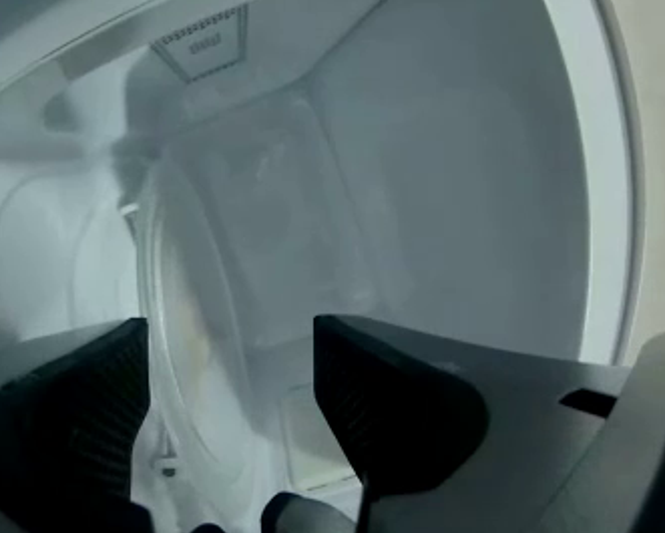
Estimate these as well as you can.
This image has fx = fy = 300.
The distance from the camera to the spot at [159, 3] comes out to four centimetres.
The distance from the camera to the spot at [7, 165] comes out to seven centimetres.
Between the spot at [187, 178] and the spot at [175, 41], the object deeper in the scene is the spot at [187, 178].
As the crow flies, the spot at [187, 178] to the spot at [449, 316] is twenty-eight centimetres.
The distance from the camera to the spot at [268, 129] comes out to twenty-eight centimetres.
